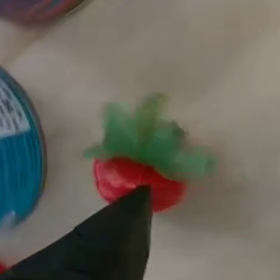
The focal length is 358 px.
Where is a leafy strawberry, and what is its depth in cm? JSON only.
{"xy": [139, 164], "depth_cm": 13.1}
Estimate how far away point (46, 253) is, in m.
0.064
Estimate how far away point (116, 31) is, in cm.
13.0
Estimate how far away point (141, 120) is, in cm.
13.4
